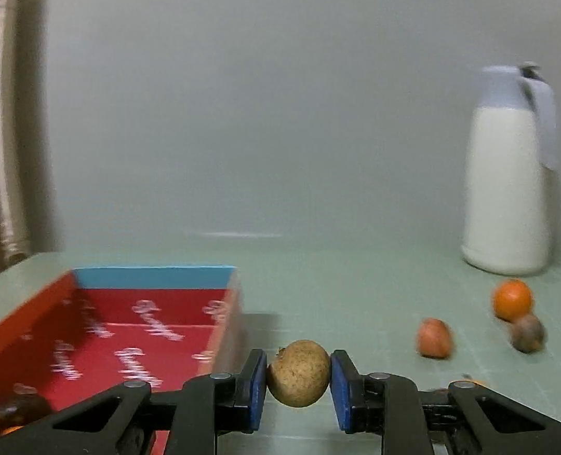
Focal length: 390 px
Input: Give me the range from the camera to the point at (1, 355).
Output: Estimated at 21.4 cm.
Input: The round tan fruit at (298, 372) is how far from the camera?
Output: 12.5 cm.
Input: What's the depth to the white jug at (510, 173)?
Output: Depth: 39.8 cm.
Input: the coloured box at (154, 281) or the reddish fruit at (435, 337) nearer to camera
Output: The closer one is the reddish fruit.
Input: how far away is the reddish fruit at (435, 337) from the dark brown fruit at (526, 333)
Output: About 8.2 cm.
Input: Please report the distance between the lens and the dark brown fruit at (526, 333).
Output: About 25.5 cm from the camera.
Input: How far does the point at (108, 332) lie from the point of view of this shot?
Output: 32.4 cm, roughly.
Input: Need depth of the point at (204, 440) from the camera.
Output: Looks like 6.7 cm.
